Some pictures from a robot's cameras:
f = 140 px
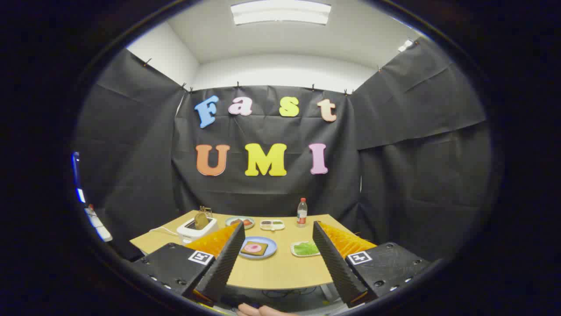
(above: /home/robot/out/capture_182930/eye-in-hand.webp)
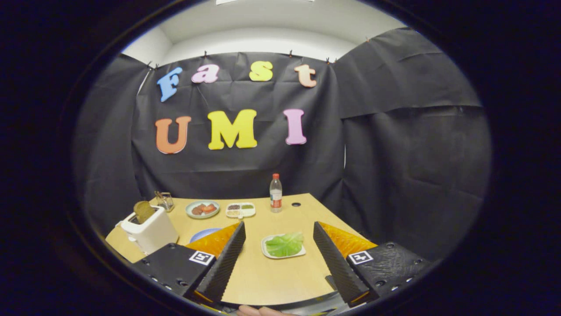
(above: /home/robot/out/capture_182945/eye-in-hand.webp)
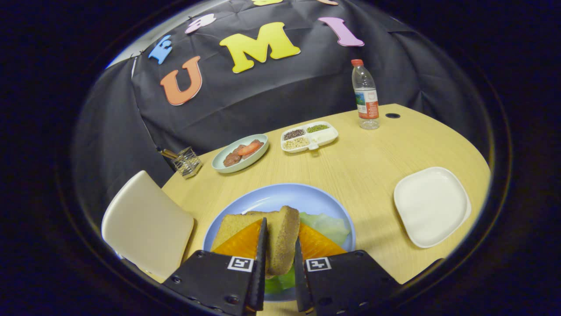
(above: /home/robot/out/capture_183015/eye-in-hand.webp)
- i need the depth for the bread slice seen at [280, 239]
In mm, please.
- Around 101 mm
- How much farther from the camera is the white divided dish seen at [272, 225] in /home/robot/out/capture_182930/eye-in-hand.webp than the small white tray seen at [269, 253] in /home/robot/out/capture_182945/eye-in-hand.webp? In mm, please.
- 464 mm
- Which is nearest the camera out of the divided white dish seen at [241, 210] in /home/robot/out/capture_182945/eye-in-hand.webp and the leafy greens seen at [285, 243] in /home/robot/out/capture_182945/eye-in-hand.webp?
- The leafy greens
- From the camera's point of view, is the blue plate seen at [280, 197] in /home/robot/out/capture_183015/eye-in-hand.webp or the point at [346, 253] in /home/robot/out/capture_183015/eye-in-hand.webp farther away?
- The blue plate seen at [280, 197] in /home/robot/out/capture_183015/eye-in-hand.webp
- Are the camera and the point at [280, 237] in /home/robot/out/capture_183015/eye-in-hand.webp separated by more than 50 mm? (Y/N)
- Y
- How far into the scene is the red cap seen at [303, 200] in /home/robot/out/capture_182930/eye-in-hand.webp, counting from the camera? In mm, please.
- Around 825 mm
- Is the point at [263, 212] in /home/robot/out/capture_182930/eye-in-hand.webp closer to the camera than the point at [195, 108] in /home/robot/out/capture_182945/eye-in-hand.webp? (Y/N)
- N
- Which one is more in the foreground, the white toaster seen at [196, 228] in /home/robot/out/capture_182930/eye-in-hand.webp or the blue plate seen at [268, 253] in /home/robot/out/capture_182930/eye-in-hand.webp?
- The white toaster
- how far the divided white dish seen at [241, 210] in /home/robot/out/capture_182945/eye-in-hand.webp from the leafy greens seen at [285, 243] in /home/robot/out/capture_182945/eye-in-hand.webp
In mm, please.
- Around 356 mm
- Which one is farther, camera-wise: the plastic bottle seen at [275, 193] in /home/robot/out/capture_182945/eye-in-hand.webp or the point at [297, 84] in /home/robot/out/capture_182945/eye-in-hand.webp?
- The point at [297, 84] in /home/robot/out/capture_182945/eye-in-hand.webp
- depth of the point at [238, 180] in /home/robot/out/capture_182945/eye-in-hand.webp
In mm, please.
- Around 950 mm
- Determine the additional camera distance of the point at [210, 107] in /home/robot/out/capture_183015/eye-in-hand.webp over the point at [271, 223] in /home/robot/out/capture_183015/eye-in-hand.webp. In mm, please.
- Around 485 mm
